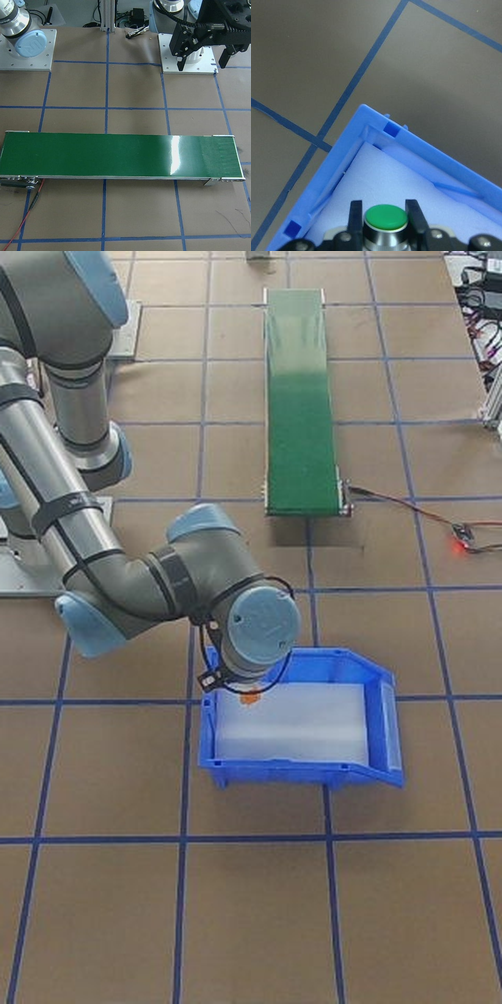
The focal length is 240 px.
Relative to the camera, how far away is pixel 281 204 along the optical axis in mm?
296

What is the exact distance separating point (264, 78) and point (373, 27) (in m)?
0.16

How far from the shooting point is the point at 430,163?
17.9 centimetres

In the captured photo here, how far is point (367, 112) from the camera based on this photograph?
0.18 metres

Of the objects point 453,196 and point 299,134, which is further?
point 299,134

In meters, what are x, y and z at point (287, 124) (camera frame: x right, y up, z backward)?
(-0.116, 0.001, -0.310)

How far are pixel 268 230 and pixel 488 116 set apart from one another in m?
0.32

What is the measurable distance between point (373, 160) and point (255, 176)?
0.15 meters

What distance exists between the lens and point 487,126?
1.068 feet

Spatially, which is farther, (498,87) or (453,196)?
(498,87)

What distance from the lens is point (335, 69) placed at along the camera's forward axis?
32.5 centimetres

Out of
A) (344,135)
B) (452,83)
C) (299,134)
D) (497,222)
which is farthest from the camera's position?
(452,83)

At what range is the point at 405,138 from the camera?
17.7 cm

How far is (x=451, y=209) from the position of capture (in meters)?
0.28

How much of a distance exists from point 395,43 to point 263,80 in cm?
18.5

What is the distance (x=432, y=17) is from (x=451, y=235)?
0.31 metres

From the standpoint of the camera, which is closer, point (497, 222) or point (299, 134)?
point (497, 222)

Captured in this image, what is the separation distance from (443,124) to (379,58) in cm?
12.4

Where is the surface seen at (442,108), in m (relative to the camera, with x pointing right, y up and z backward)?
(0.087, 0.023, -0.325)

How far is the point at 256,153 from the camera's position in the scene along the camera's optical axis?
30.2cm

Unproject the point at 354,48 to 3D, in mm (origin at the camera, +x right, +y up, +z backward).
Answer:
(-31, 106, -330)

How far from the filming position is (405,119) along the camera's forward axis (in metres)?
0.32

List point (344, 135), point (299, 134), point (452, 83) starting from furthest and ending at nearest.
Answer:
point (452, 83)
point (299, 134)
point (344, 135)
